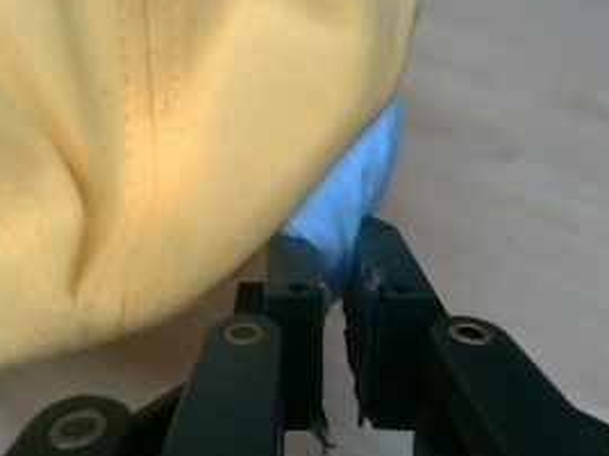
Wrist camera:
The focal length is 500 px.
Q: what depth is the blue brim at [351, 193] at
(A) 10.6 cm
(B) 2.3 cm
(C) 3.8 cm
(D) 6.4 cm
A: A
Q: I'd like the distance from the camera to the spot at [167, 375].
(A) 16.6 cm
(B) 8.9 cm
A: A
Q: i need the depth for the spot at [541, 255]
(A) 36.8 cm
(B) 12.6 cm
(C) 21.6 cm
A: C
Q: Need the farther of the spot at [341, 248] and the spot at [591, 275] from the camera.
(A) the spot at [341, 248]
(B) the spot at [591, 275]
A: B
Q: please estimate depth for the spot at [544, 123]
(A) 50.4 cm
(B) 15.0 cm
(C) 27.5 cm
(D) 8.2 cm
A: C
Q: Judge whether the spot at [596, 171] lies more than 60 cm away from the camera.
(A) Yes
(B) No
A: B
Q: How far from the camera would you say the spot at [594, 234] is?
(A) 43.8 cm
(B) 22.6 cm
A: B
